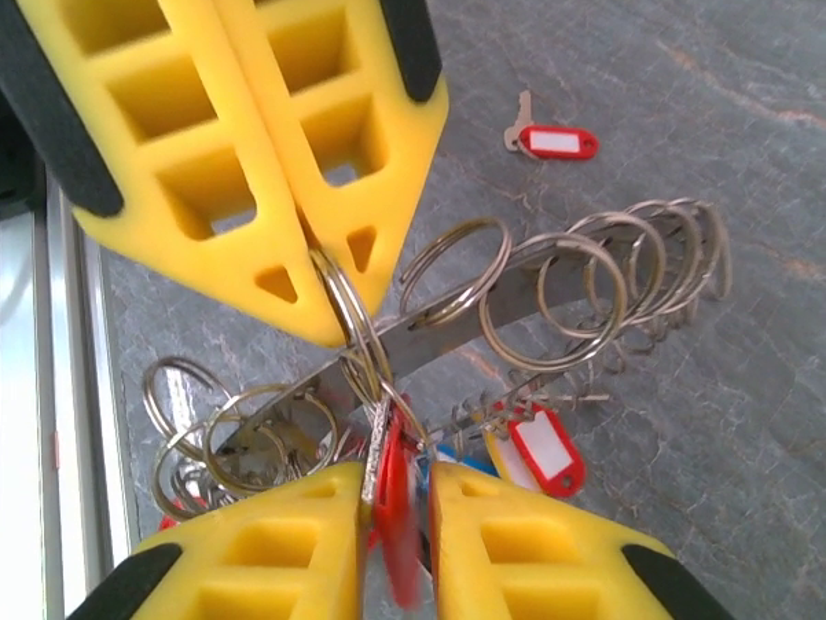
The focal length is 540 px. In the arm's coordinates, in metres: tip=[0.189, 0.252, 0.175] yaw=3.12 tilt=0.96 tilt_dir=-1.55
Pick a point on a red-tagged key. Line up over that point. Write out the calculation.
Red-tagged key: pixel (550, 142)
Spot straight below the gripper: (400, 487)
Error right in the picture ≈ 0.084 m
Error up in the picture ≈ 0.222 m
Picture right, in the arm's axes = (cos(yaw), sin(yaw)) = (cos(3.12), sin(3.12)) = (-1.000, 0.022)
Picture up, in the arm's axes = (-sin(yaw), cos(yaw)) = (-0.022, -1.000)
Move = error right × picture right + error up × picture up = 0.084 × (-1.000, 0.022) + 0.222 × (-0.022, -1.000) = (-0.089, -0.220) m
Goal = tip + move = (0.189, 0.252) + (-0.089, -0.220) = (0.100, 0.032) m
Length of the move = √((-0.089)² + (-0.220)²) = 0.237 m
Lined up already (within 0.02 m)? 0.237 ≥ 0.02, so no
